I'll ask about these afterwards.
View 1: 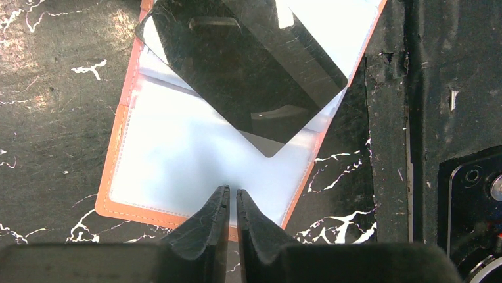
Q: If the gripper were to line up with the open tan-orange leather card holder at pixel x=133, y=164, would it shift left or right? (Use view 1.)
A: left
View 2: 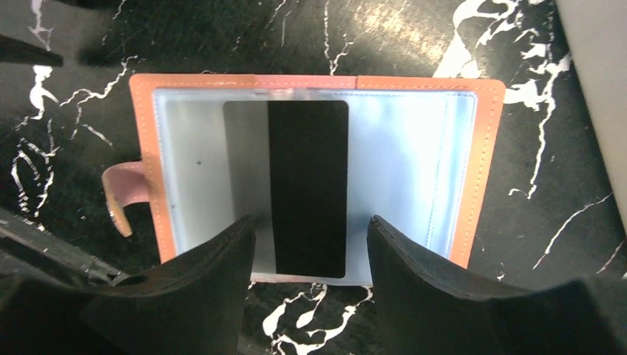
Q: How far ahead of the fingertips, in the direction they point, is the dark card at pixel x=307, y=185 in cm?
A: 1.4 cm
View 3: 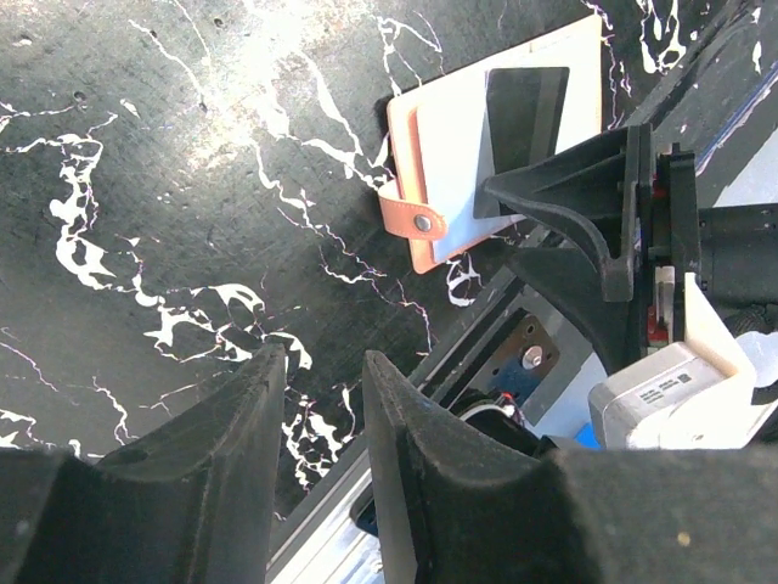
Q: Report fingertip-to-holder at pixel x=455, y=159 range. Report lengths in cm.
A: 19.1 cm
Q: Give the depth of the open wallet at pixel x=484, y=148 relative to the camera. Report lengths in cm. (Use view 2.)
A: 14.0 cm
